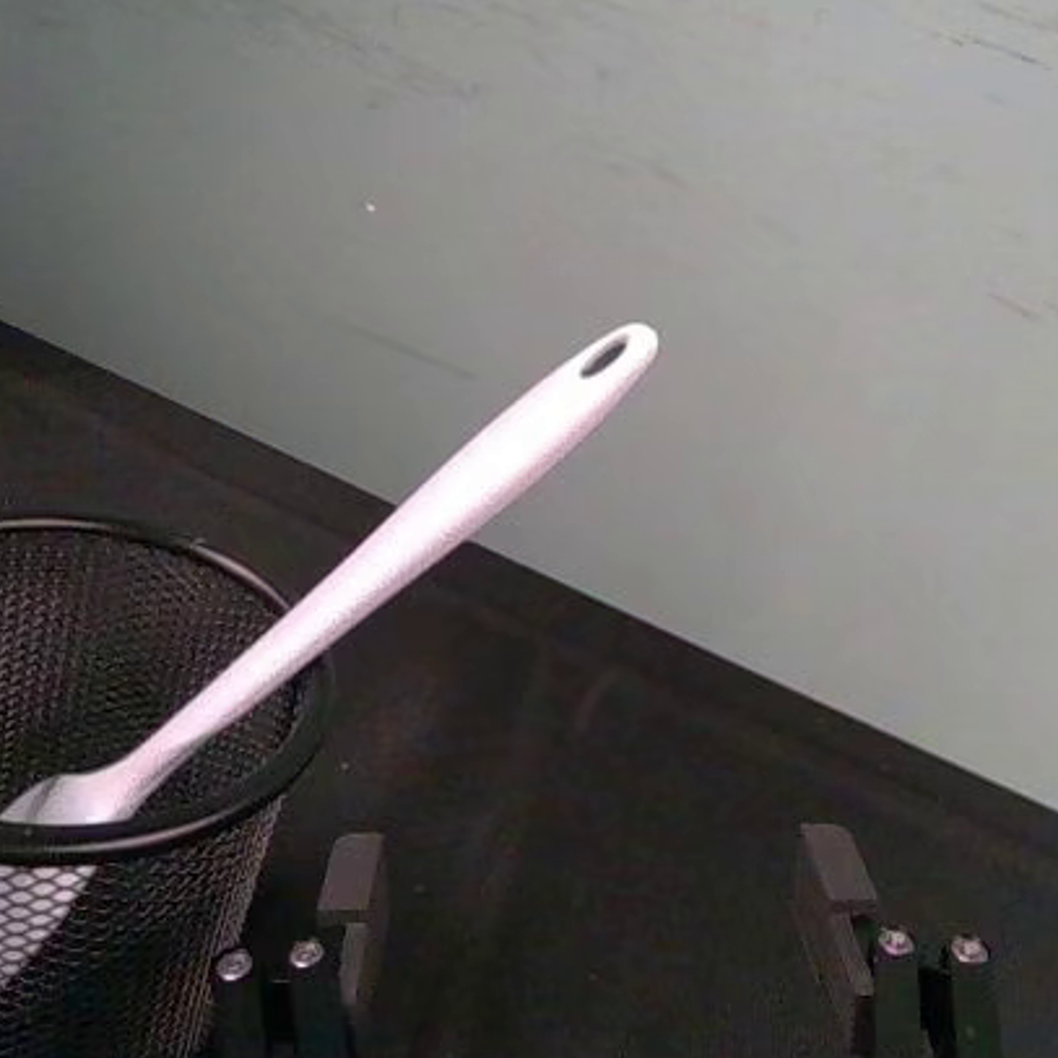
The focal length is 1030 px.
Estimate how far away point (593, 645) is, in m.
0.403
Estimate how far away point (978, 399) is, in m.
0.667
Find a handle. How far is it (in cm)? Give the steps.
Position in the image: (554, 417)
Edges: (120, 788), (653, 332)
Size in the image = √((653 - 120)² + (788 - 332)²) = 701 px
Physical size ≈ 12.8 cm
Distance from the camera = focal length · physical size / size in the image = 1030 · 12.8 / 701 = 18.8 cm
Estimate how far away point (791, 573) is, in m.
0.752
